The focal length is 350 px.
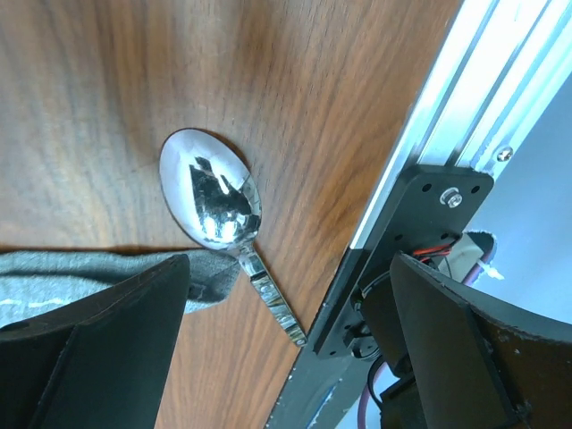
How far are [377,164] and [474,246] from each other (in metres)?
0.138

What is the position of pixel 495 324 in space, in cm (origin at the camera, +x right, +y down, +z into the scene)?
(4.5, 2.3, 7.7)

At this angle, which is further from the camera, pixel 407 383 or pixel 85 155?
pixel 407 383

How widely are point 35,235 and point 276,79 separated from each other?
132 mm

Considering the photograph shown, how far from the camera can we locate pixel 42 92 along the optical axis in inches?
4.97

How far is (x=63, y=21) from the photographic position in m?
0.115

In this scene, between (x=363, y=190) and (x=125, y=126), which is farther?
(x=363, y=190)

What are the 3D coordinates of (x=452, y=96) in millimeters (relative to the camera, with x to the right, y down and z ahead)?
(84, -65, 184)

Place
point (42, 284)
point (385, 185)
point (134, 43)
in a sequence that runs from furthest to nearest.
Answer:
point (385, 185) > point (42, 284) > point (134, 43)

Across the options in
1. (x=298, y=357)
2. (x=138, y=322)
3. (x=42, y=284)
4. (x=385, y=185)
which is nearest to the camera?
(x=138, y=322)

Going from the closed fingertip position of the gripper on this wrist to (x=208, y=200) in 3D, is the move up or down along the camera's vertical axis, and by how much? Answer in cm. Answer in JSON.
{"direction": "up", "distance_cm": 2.7}

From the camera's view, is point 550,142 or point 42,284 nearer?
point 42,284

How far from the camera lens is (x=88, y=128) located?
13.9 cm

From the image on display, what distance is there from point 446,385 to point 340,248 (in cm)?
14.4

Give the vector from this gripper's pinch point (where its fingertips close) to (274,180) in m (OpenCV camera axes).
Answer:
(-0.008, -0.039, 0.036)

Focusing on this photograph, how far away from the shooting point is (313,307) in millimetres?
277

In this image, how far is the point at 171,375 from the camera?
277mm

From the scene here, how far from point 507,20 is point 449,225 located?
0.127 metres

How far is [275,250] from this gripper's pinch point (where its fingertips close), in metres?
0.071

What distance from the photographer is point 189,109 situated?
147 millimetres

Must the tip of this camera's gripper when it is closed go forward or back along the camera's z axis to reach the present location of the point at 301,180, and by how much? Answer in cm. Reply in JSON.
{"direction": "forward", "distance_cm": 4.1}

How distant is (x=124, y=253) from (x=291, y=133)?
0.353ft

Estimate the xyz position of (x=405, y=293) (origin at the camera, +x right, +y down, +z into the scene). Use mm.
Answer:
(43, 28, 134)

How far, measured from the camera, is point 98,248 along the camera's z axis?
17.7cm

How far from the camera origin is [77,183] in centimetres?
15.2

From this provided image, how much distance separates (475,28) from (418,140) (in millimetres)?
59

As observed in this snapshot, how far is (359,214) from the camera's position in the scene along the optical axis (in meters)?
0.224
